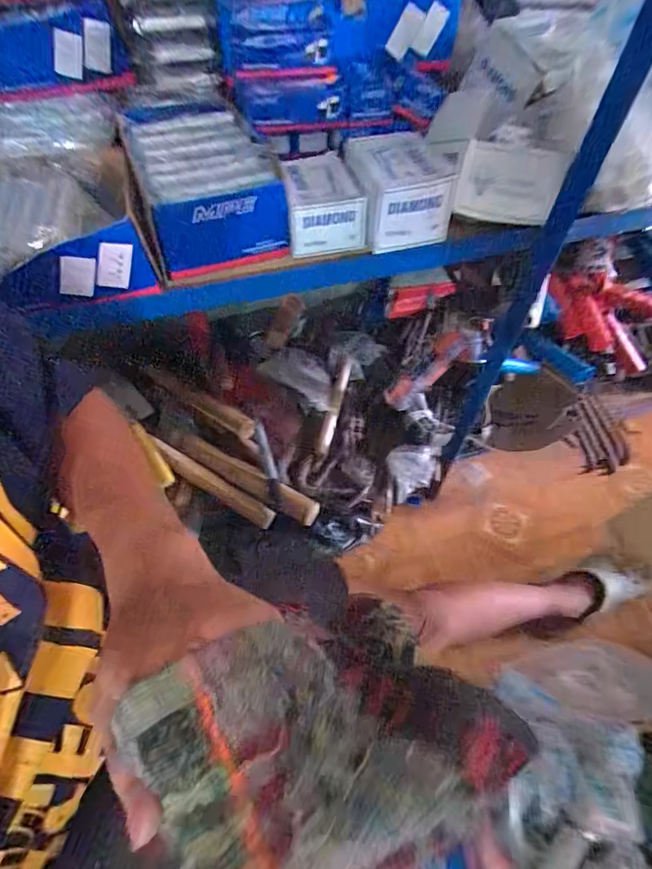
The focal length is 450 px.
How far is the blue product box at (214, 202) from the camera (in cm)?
53.3
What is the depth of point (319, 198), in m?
0.50
